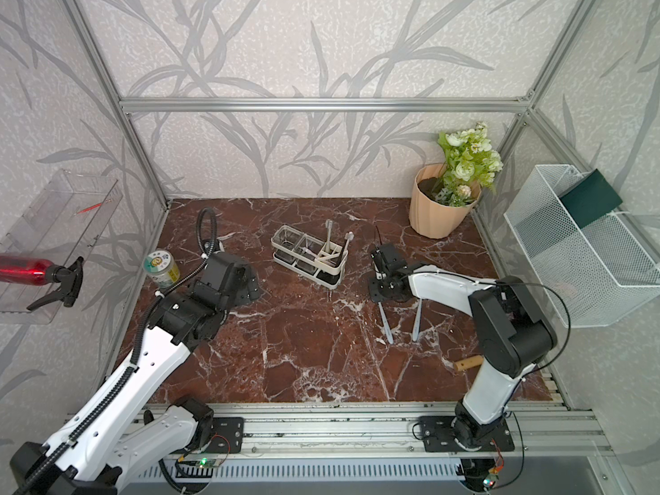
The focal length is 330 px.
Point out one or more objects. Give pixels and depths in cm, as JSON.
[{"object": "red spray bottle", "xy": [10, 269], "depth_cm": 56.7}, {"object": "small green tin can", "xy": [160, 266], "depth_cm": 95.1}, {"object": "aluminium mounting rail", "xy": [382, 431], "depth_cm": 76.5}, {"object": "green white artificial flowers", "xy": [472, 166], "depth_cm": 93.4}, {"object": "beige ribbed flower pot", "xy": [430, 217], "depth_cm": 102.5}, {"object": "white wire mesh basket", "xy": [594, 278], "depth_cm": 62.8}]
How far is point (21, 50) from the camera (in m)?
0.658
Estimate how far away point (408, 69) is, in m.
0.909
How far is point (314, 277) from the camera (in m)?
1.006
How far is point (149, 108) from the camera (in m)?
0.956
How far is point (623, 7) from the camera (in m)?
0.704
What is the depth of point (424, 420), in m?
0.767
